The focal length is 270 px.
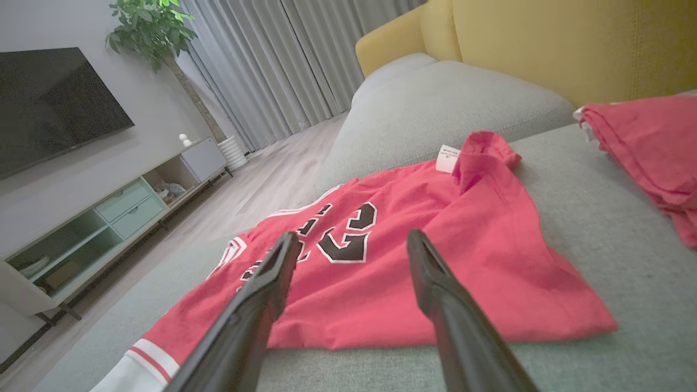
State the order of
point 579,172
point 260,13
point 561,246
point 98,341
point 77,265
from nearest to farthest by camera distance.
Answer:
1. point 561,246
2. point 579,172
3. point 98,341
4. point 77,265
5. point 260,13

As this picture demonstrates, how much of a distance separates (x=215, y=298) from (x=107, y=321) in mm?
307

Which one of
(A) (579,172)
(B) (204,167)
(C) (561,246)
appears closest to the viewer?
(C) (561,246)

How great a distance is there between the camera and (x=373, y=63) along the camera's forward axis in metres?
2.628

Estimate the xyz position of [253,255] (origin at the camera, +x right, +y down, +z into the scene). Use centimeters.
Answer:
(-11.9, 4.6, 33.2)

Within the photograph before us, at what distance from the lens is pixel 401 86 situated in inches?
41.69

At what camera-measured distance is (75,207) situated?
189.0cm

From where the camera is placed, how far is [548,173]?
24.8 centimetres

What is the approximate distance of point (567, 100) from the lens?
492 mm

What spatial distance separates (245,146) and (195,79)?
1.014m

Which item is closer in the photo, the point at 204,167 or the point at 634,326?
the point at 634,326

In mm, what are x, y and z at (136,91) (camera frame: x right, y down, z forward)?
(-2084, -1244, 2560)

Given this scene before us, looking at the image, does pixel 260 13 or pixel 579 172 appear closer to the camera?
pixel 579 172

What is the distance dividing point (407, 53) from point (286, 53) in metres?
1.638

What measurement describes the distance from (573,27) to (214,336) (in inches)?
26.82

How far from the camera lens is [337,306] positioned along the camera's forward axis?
8.09 inches

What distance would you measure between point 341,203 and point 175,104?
3.496 m

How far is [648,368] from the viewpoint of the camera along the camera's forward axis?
0.376ft

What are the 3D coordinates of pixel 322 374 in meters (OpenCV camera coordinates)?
(-0.018, 0.105, 0.179)

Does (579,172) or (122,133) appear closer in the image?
(579,172)

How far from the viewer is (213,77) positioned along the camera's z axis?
3496mm

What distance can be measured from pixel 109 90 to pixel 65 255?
5.287 ft

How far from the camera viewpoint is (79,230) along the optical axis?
1812 mm
